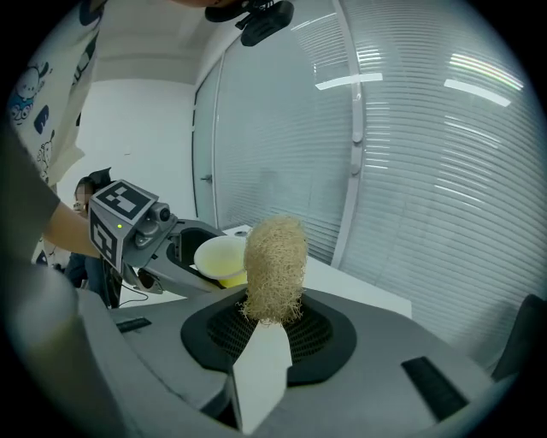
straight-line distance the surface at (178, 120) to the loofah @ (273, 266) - 218 cm
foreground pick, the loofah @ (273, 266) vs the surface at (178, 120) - the loofah @ (273, 266)
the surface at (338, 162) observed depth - 38 cm
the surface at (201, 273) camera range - 12 cm
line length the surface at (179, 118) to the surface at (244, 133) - 150 cm
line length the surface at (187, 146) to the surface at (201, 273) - 201 cm
